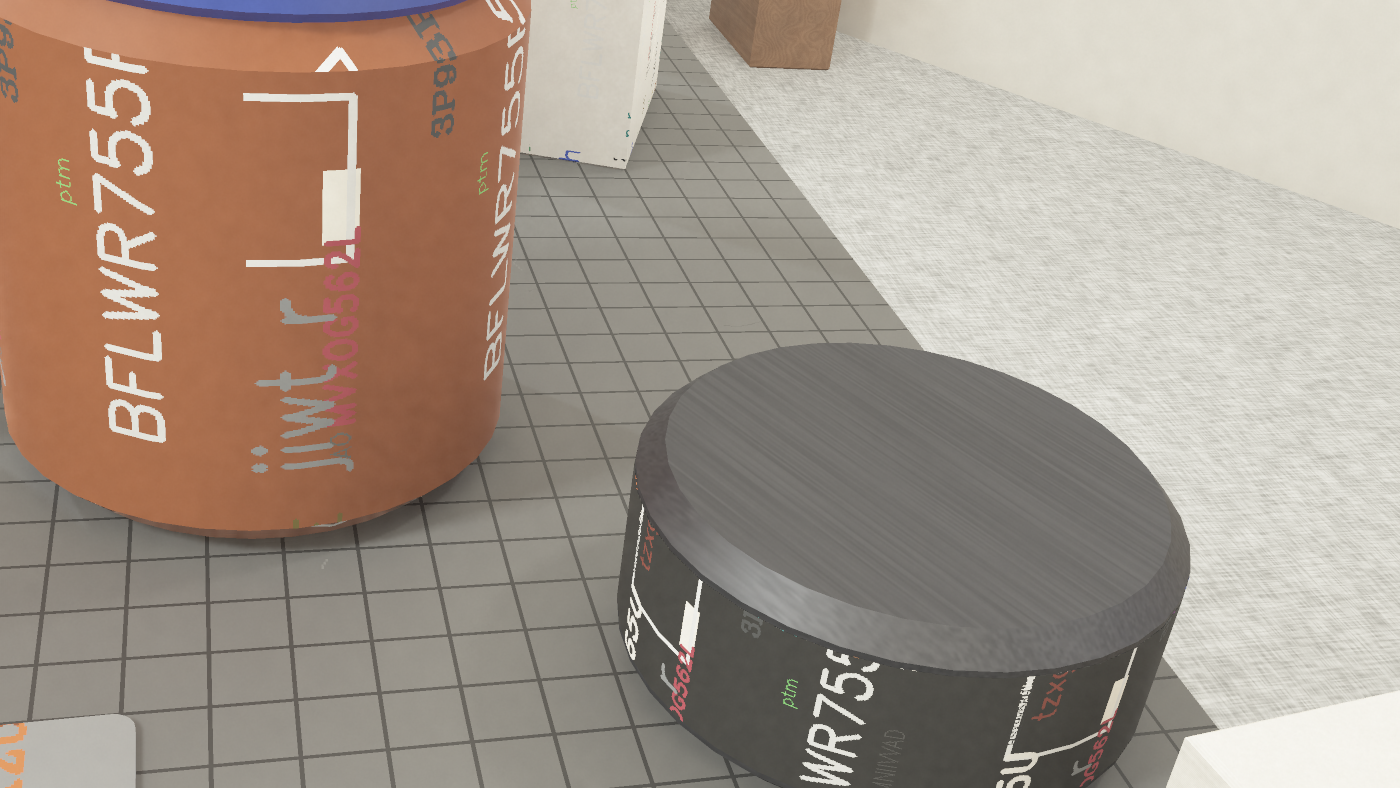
Query: Work out how far the can at (x=896, y=572) is from the camera's viewpoint.
Result: About 8.4 inches
Query: Which of the two, the point at (x=1339, y=379) or the point at (x=983, y=401), is further from the camera?
Result: The point at (x=1339, y=379)
Query: How far back from the lens is the point at (x=33, y=170)?
Result: About 8.9 inches
Query: What's the range from the camera to the point at (x=361, y=223)?
Result: About 9.1 inches
Query: Which of the point at (x=496, y=306) and the point at (x=516, y=328) is at the greater distance from the camera?
Result: The point at (x=516, y=328)
Query: What's the spatial distance between the can at (x=896, y=572) and the point at (x=1339, y=379)?
Result: About 88.4 inches
Query: I need the actual distance from the point at (x=1135, y=269) to the point at (x=33, y=170), not the on-screen one.
Result: About 95.8 inches
